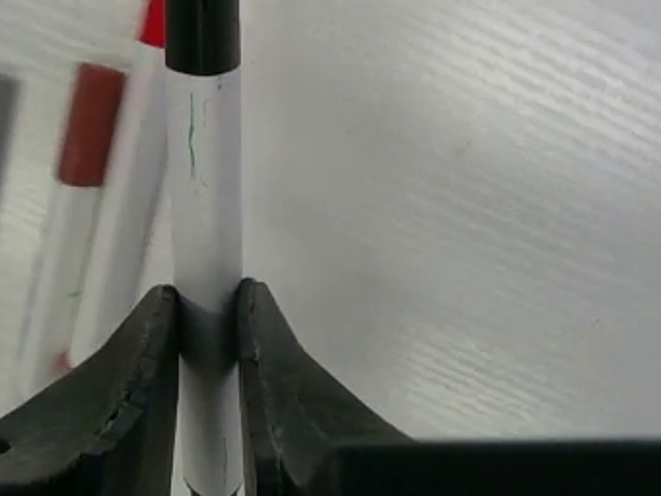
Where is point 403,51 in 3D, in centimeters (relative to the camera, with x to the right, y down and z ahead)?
(1.8, -5.0, 19.4)

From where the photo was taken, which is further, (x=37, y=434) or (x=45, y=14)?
(x=45, y=14)

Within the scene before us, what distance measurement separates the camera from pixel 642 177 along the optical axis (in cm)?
20.3

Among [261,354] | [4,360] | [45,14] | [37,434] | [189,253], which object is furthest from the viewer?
[4,360]

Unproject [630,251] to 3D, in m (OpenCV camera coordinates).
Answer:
(0.076, 0.001, 0.208)

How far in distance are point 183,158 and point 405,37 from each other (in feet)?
0.291

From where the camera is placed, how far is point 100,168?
0.647 feet

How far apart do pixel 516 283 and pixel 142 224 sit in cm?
10.0

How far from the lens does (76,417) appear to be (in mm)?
82

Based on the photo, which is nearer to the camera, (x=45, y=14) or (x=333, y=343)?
(x=45, y=14)

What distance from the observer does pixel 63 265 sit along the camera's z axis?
20.3cm

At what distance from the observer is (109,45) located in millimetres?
192

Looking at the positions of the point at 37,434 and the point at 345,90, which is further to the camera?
the point at 345,90

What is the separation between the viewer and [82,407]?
0.086m

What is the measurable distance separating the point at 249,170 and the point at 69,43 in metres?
0.058

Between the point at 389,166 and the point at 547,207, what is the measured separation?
42 millimetres

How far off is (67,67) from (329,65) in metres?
0.068

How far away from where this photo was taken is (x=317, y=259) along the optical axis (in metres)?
0.206

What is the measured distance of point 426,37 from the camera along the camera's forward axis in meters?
0.194

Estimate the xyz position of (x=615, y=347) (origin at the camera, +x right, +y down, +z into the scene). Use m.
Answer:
(0.074, 0.026, 0.214)

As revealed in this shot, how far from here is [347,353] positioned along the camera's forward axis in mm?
212

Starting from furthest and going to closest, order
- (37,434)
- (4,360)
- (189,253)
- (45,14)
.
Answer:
1. (4,360)
2. (45,14)
3. (189,253)
4. (37,434)

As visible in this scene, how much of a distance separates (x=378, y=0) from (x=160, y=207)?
0.077 m
